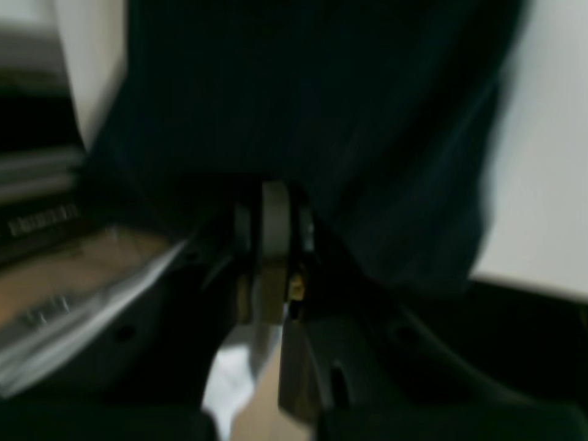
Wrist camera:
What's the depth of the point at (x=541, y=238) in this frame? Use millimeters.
roughly 146 mm

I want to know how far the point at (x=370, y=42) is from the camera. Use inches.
roughly 5.5 in

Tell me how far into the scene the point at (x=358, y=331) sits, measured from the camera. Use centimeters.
roughly 6.7 cm

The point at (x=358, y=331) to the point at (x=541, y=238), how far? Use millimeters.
roughly 121 mm

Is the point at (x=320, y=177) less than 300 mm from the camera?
yep

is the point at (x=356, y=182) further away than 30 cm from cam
nope

